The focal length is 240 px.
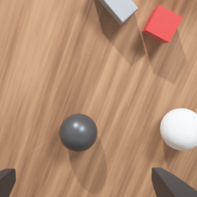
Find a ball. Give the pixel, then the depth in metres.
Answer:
(78, 132), 0.235 metres

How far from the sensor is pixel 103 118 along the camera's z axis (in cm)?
27.2

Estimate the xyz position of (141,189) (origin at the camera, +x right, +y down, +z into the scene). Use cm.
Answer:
(5.1, 10.8, 28.7)

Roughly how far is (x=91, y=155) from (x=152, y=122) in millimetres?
79

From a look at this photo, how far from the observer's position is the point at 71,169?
28.4 centimetres

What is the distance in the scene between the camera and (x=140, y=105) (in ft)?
0.88

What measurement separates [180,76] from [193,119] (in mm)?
53

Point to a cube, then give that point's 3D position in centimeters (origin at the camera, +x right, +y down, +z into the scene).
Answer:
[162, 24], at (6.0, -6.9, 22.9)

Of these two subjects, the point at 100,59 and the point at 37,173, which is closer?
the point at 100,59

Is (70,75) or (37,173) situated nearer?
(70,75)

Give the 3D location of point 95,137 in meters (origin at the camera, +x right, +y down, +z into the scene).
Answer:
(-0.003, 0.040, 0.248)

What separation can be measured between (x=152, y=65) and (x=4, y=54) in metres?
0.16

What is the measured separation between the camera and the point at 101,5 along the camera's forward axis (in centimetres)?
25.0

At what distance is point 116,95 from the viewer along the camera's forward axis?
0.27 metres

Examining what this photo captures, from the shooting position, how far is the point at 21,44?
0.848 ft

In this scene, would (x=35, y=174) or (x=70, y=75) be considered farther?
(x=35, y=174)

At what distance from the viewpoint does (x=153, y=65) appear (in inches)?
10.27

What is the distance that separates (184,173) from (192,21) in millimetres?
170

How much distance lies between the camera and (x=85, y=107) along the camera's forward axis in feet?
0.89
